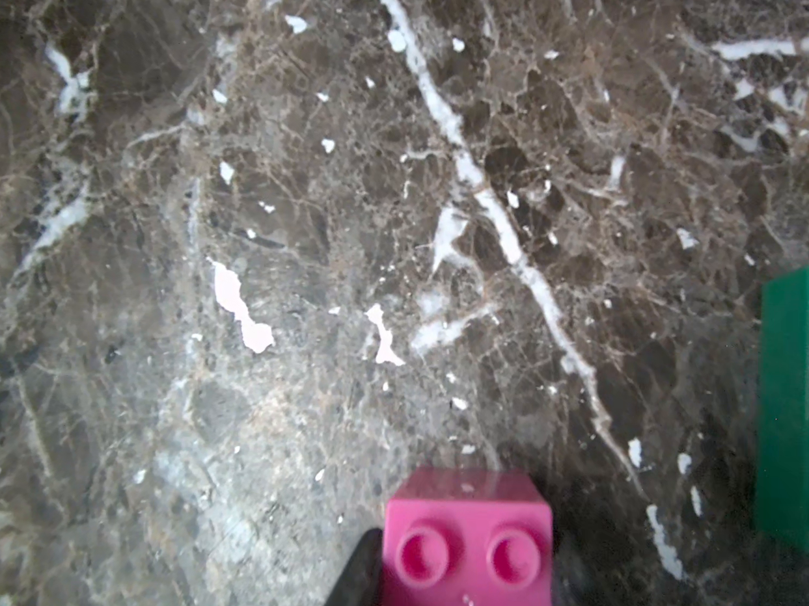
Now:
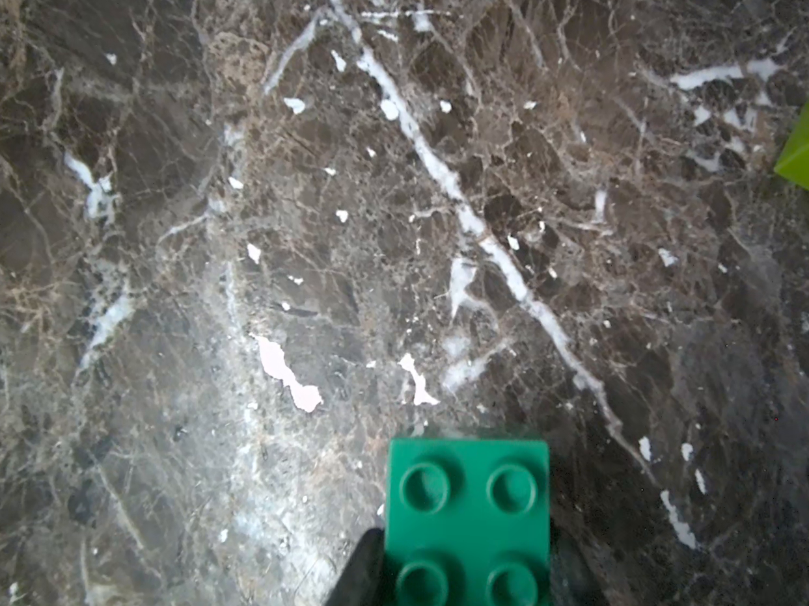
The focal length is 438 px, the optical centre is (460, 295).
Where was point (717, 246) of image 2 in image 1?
[746, 234]
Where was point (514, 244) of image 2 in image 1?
[513, 201]
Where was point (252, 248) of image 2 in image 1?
[225, 167]
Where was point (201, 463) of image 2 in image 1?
[130, 392]
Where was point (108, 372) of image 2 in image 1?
[48, 278]
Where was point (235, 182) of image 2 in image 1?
[219, 95]
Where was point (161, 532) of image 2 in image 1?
[72, 461]
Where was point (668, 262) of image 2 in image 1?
[687, 244]
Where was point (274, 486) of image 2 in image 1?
[206, 429]
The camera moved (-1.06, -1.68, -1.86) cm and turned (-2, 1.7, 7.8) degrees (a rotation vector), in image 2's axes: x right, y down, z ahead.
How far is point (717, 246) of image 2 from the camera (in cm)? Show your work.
Match in image 1: (746, 234)
Lens distortion: small
Without the rotation = (746, 234) rotated by (2, -1.7, -7.8) degrees = (718, 183)
Shift in y = 183 - 246 = -63 px
Pixels from centre = 183 - 295 = -112 px
Depth = (focal length * move down - pixels from centre * move ahead) / shift = (438 * (-1.68) - (-112) * (-1.86)) / (-63) = (-735.84 - 208.32) / (-63) = -944.16 / (-63) = 15.0 cm
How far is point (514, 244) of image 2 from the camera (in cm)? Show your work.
Match in image 1: (513, 201)
Lens distortion: small
Without the rotation = (513, 201) rotated by (2, -1.7, -7.8) degrees = (486, 180)
Shift in y = 180 - 244 = -64 px
Pixels from centre = 180 - 295 = -115 px
Depth = (focal length * move down - pixels from centre * move ahead) / shift = (438 * (-1.68) - (-115) * (-1.86)) / (-64) = (-735.84 - 213.9) / (-64) = -949.74 / (-64) = 14.8 cm
